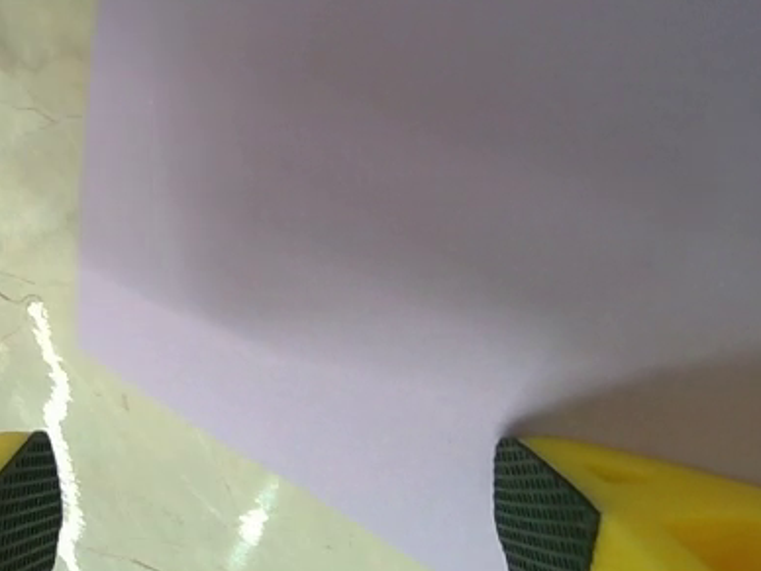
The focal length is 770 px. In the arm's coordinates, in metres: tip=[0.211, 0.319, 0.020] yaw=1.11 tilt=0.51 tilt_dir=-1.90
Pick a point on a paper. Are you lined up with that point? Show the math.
Paper: pixel (499, 89)
Going straight down, the gripper lands at: (327, 399)
Offset right in the image ~ 0.017 m
Offset up in the image ~ 0.049 m
Image right, in the arm's axes = (cos(yaw), sin(yaw)) = (cos(1.11), sin(1.11)) = (0.445, 0.896)
Image up, in the arm's axes = (-sin(yaw), cos(yaw)) = (-0.896, 0.445)
Move = offset right * image right + offset up * image up = 0.017 * (0.445, 0.896) + 0.049 * (-0.896, 0.445) = (-0.036, 0.037) m
Goal = tip + move = (0.211, 0.319) + (-0.036, 0.037) = (0.175, 0.356) m
Distance to move = sqrt((-0.036)**2 + 0.037**2) = 0.052 m
Lined up (within 0.02 m)? 0.052 >= 0.02, so no
